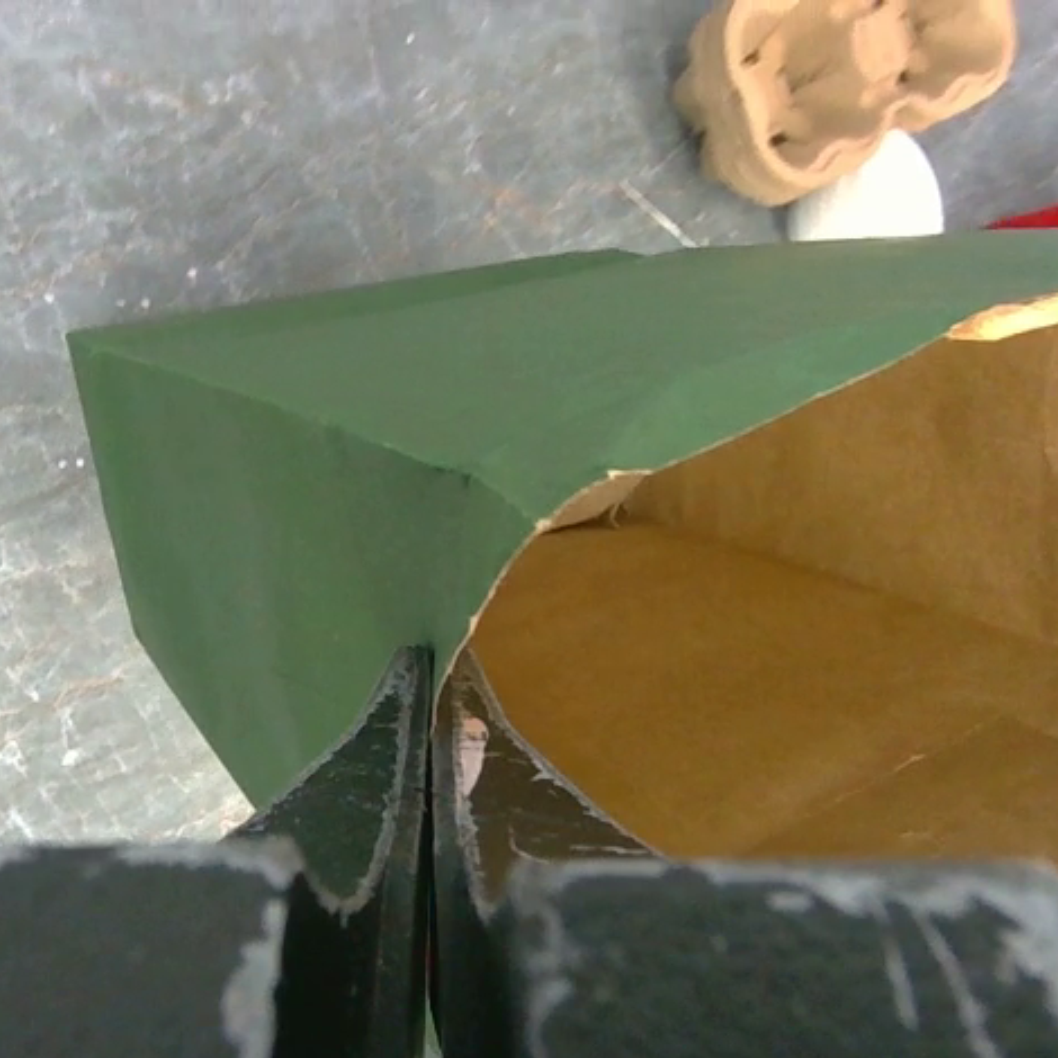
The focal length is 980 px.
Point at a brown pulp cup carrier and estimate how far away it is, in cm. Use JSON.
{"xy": [818, 73], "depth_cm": 53.4}
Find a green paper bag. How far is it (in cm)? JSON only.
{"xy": [764, 485], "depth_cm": 32.8}
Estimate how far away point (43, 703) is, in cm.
43.0
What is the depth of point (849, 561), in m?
0.305
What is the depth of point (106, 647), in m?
0.439
